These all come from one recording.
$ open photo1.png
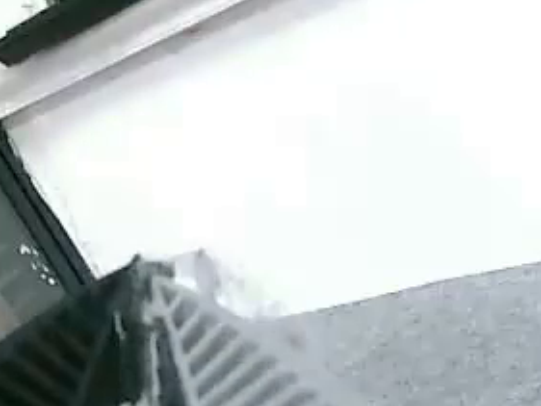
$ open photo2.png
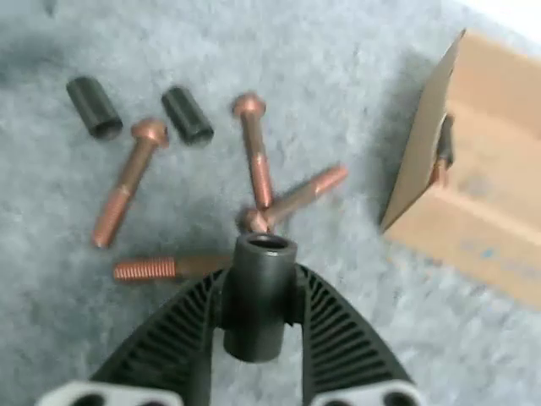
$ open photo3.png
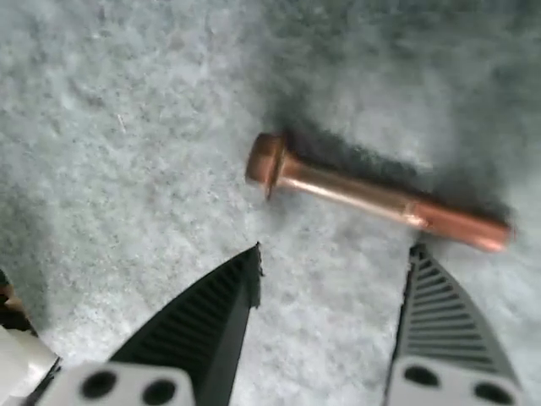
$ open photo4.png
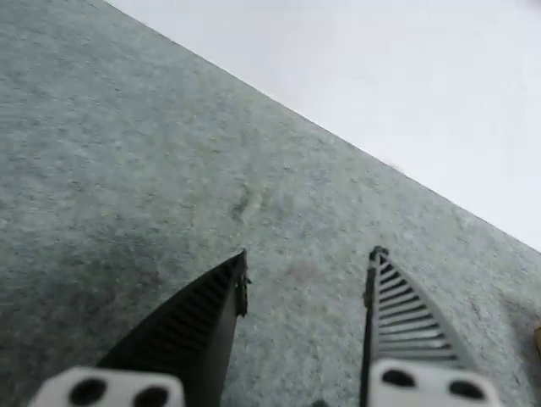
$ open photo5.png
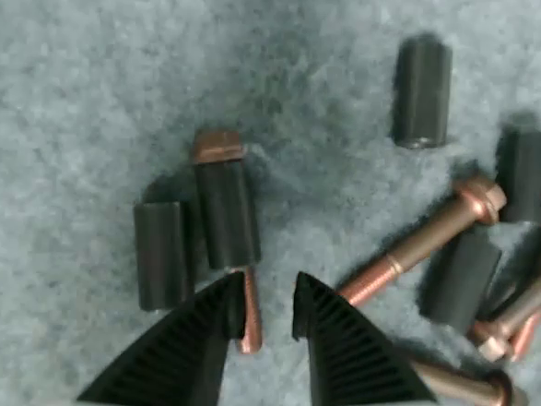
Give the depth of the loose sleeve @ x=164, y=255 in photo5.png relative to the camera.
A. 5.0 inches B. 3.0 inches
A
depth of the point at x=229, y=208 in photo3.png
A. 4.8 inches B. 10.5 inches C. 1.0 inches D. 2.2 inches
A
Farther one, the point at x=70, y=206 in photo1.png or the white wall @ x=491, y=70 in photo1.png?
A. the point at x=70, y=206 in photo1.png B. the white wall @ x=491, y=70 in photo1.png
A
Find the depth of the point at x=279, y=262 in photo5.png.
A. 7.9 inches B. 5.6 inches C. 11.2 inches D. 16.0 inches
B
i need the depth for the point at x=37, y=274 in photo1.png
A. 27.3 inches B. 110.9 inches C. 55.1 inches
A
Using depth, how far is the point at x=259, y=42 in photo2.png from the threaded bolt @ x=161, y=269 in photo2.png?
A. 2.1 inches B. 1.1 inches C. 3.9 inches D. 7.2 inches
D
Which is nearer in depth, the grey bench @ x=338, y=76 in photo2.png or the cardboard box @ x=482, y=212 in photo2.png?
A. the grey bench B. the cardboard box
B
